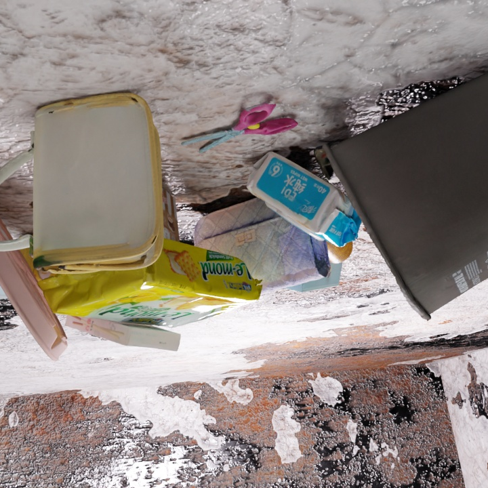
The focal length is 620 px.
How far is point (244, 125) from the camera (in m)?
0.677
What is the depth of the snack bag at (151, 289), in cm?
76.1
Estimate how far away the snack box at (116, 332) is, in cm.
84.7
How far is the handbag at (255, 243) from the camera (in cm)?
88.0
